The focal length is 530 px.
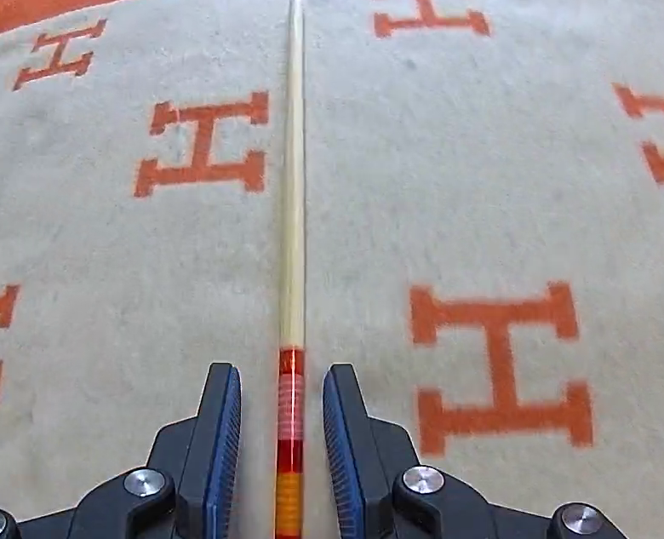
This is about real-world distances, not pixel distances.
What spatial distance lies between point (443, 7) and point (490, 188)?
9.3cm

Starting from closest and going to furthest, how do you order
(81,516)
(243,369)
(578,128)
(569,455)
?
(81,516) → (569,455) → (243,369) → (578,128)

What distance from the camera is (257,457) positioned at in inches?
4.93

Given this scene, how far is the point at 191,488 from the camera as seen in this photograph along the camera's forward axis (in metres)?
0.078

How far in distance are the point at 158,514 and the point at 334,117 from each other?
0.137 meters

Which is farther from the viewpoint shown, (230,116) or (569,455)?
(230,116)

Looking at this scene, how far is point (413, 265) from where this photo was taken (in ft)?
0.473

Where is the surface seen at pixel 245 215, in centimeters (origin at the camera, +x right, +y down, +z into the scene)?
(-2.6, -1.6, 15.8)

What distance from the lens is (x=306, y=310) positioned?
0.466ft

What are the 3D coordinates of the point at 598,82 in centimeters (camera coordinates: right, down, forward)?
(10.0, -6.8, 16.7)

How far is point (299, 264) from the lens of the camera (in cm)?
14.8

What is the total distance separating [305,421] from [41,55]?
0.222 meters

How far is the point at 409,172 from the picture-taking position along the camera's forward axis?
0.158 meters

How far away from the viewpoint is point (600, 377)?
123 mm

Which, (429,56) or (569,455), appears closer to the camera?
(569,455)

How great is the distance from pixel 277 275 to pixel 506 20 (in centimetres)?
13.9

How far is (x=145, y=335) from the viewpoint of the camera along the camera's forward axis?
14.4 cm

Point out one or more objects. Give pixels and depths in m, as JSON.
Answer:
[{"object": "pale chopstick", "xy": [294, 182], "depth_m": 0.161}]
